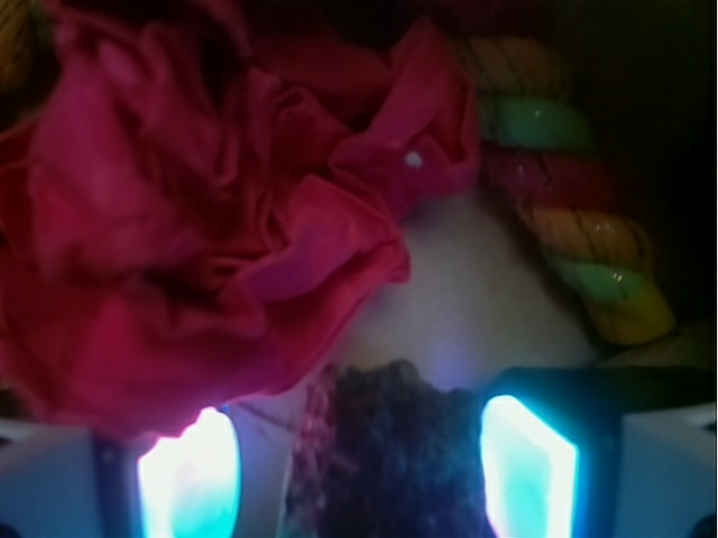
Could you check if the point at (565, 47) is closer to the camera than 3.1 centimeters?
=> Nope.
Determine whether the point at (519, 367) is positioned at a distance of less than 5.1 centimeters from the camera.
=> Nope.
How far back from the lens is the point at (601, 136) (cm)?
=> ~6.2 centimeters.
